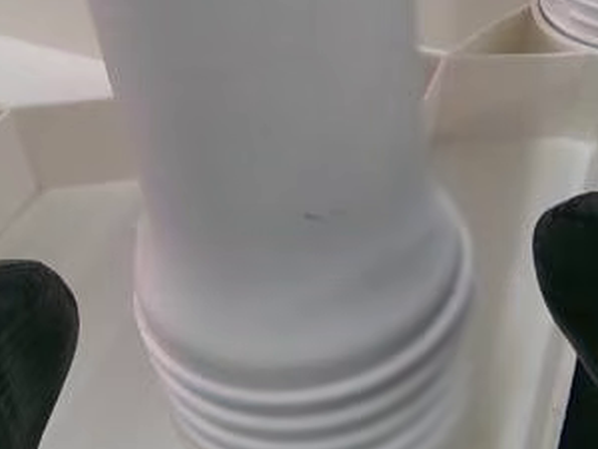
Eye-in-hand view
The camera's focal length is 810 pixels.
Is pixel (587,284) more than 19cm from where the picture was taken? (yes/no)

no

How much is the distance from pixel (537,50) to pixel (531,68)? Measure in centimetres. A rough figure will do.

~2cm

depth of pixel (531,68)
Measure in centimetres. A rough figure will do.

Approximately 21cm.

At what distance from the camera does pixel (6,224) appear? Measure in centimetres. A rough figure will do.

Looks like 20cm.

